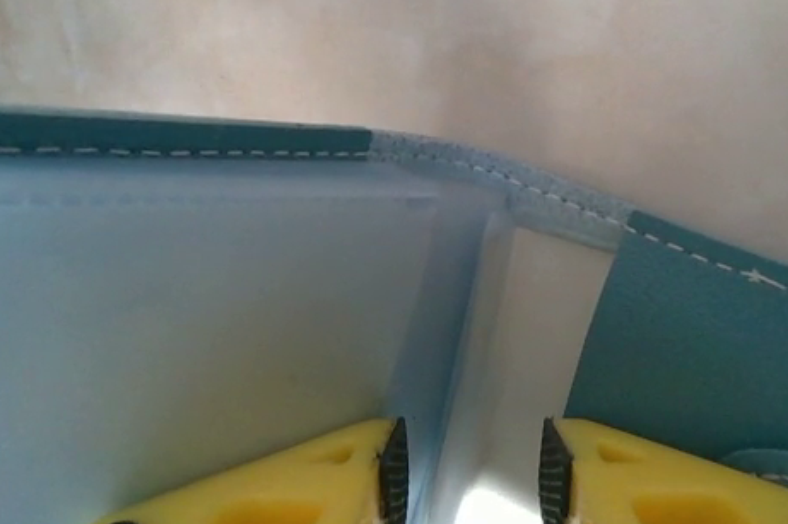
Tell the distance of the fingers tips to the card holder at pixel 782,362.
4.2 cm
